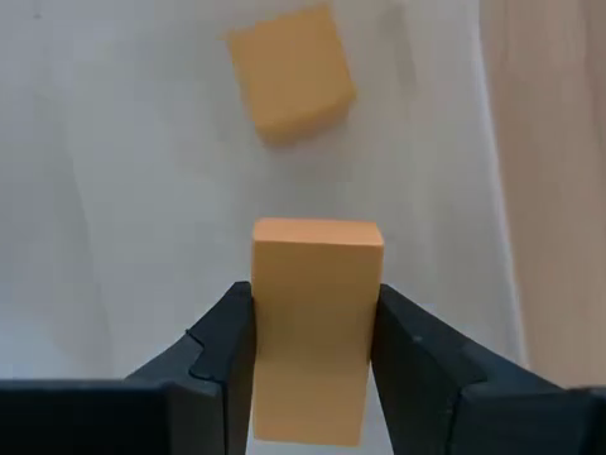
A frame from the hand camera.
Question: How far are the orange bar block located at (316,271) and point (231,27) from each other?
Answer: 9.7 cm.

Question: farther from camera: the orange bar block located at (316,271) than point (460,191)? (yes/no)
Answer: No.

Question: What distance separates point (231,27) from the camera?
Answer: 13.8 cm.

Question: Report the depth value at point (330,202).
Answer: 16.0 cm.

